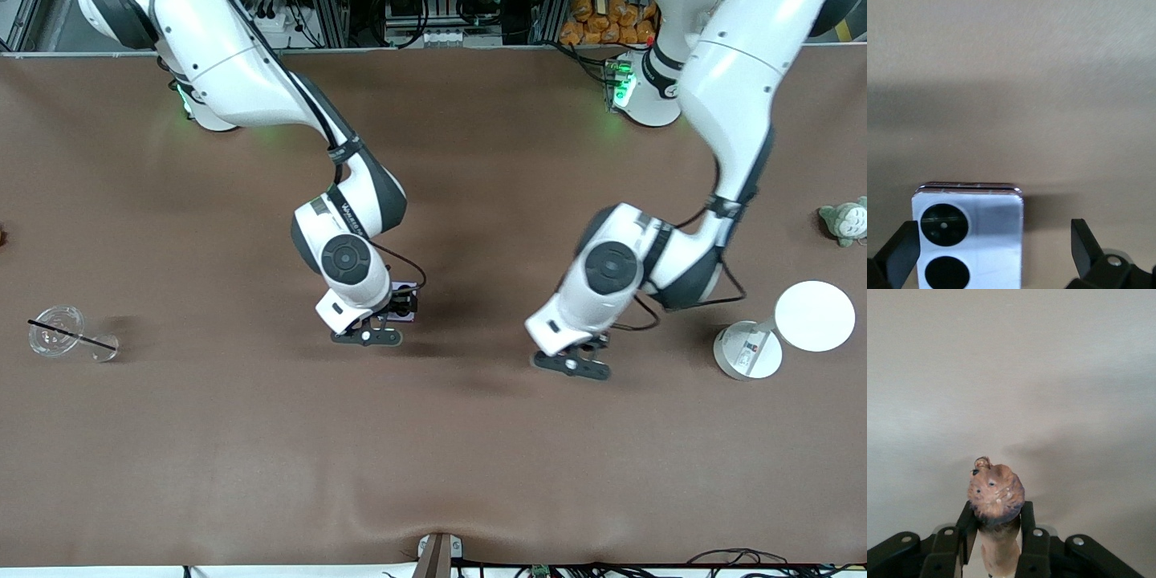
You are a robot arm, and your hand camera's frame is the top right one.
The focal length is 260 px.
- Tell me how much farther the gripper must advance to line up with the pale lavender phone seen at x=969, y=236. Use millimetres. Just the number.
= 9
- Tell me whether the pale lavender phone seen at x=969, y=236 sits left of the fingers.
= yes
